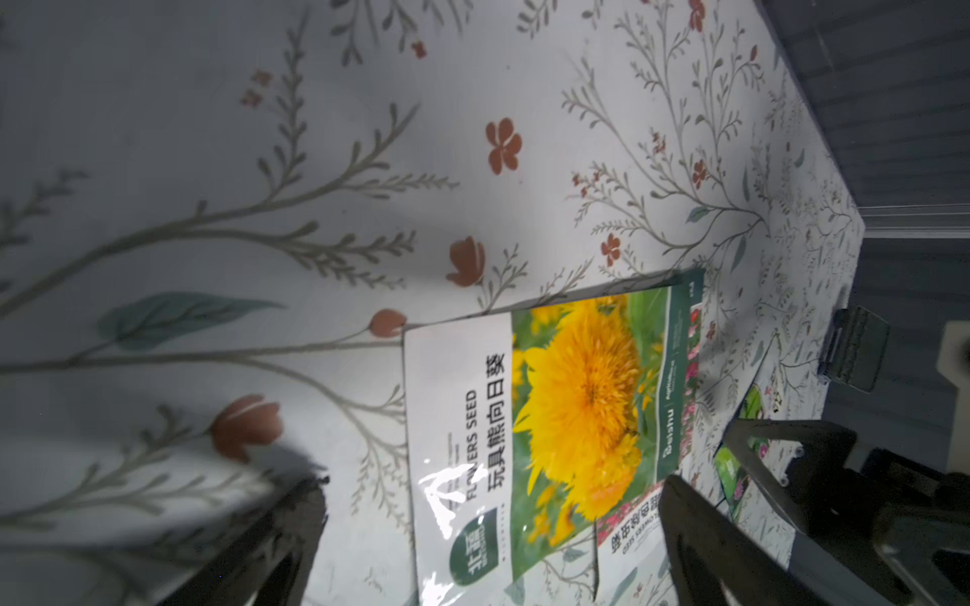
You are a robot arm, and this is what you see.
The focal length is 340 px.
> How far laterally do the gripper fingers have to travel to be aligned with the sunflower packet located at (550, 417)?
right: 1.2 inches
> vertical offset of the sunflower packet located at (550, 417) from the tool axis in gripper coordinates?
down: 0.9 inches
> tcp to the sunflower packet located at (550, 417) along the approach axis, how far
about 2.0 inches
